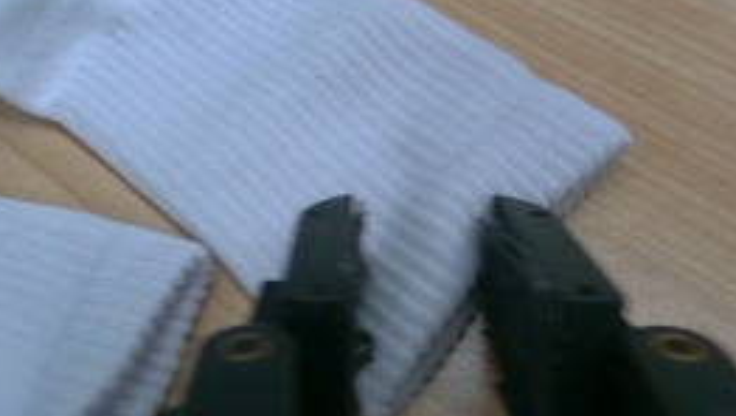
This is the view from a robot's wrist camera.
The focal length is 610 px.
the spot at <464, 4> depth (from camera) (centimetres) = 14.1
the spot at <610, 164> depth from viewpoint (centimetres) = 11.4
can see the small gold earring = NO.
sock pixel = <240, 57>
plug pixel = Plug not found.
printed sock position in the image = Not visible.
